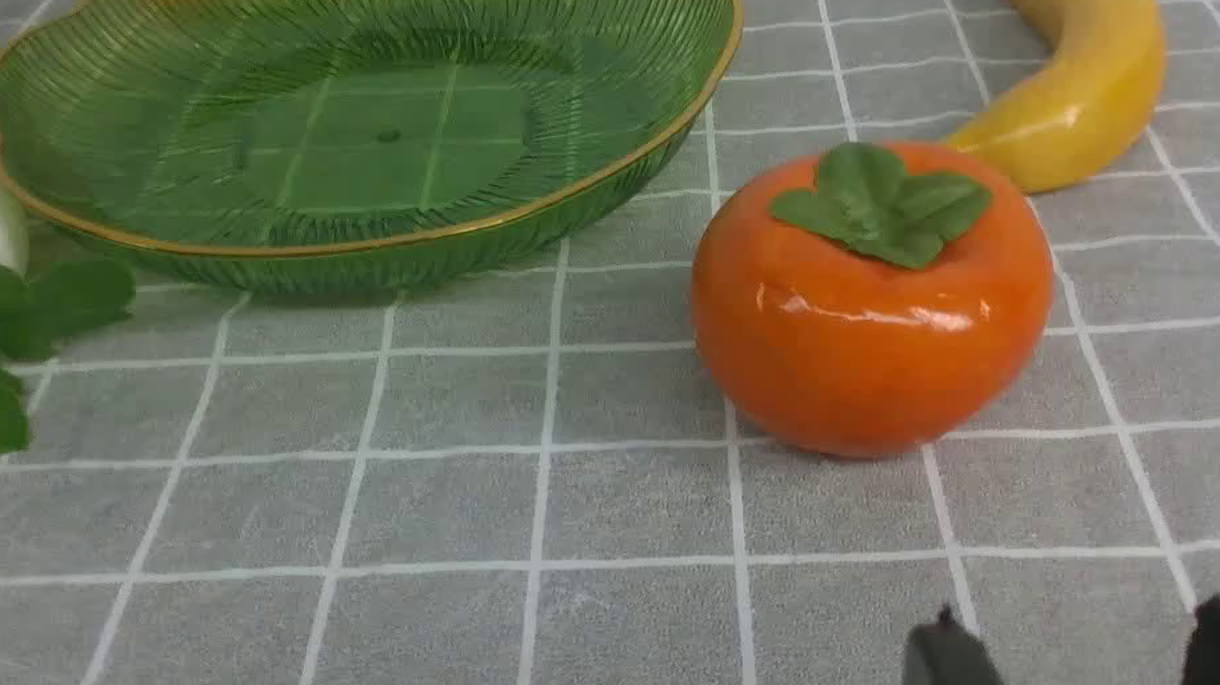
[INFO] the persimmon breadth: 78 mm
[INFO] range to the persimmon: 252 mm
